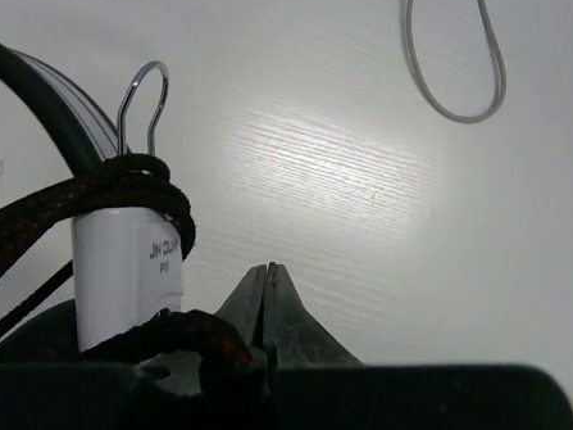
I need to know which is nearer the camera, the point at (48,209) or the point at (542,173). Looking at the point at (48,209) and the point at (542,173), the camera sits closer to the point at (48,209).
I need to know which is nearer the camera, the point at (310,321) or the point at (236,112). Looking at the point at (310,321) and the point at (236,112), the camera sits closer to the point at (310,321).
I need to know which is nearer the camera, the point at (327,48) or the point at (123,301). Looking at the point at (327,48) and the point at (123,301), the camera sits closer to the point at (123,301).
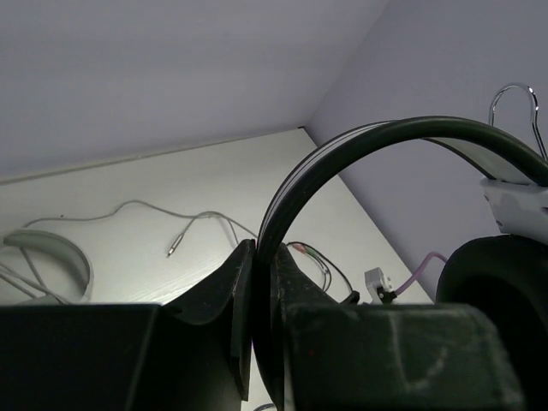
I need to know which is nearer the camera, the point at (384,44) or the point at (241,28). Looking at the point at (384,44) and the point at (241,28), the camera sits closer to the point at (241,28).
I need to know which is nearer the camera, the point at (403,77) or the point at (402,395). Looking at the point at (403,77) and the point at (402,395), the camera sits closer to the point at (402,395).
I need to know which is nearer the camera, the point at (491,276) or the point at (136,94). Looking at the point at (491,276) and the point at (136,94), the camera sits closer to the point at (491,276).
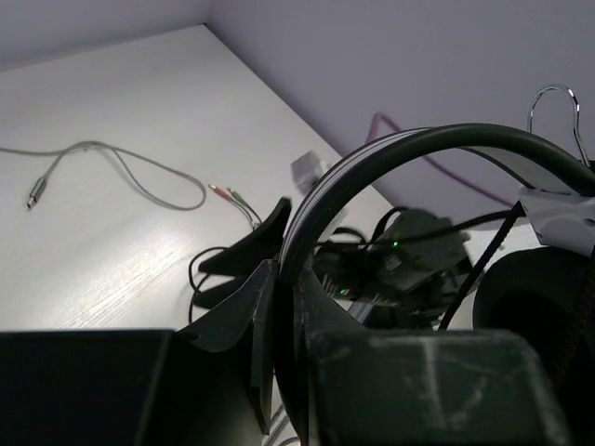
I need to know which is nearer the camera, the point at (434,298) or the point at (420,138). Looking at the point at (434,298) and the point at (420,138), the camera sits closer to the point at (420,138).
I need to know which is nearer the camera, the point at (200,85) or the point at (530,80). Looking at the point at (200,85) and the point at (530,80), the camera sits closer to the point at (530,80).
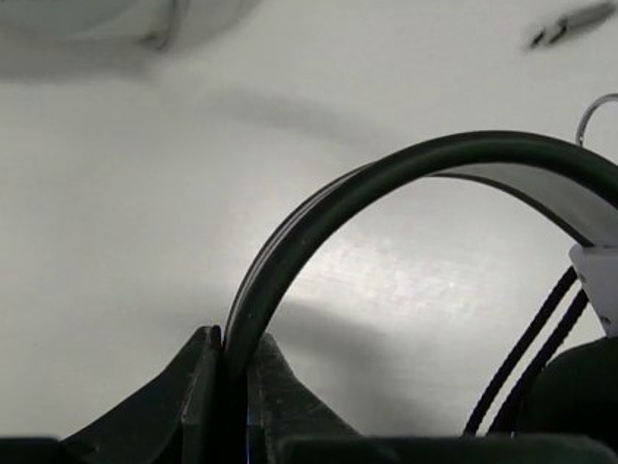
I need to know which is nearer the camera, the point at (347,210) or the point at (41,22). Looking at the point at (347,210) and the point at (41,22), the camera sits closer to the point at (347,210).
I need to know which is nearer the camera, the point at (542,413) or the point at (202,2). Looking at the point at (542,413) and the point at (202,2), the camera sits closer to the point at (542,413).
